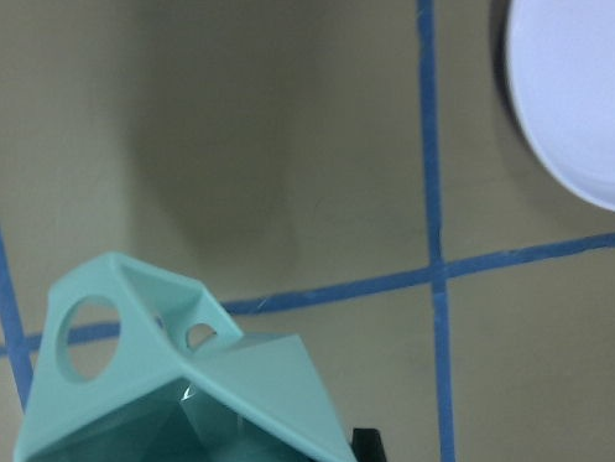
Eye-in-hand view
Of the two, point (610, 144) and point (241, 79), the one nearest the camera is point (241, 79).
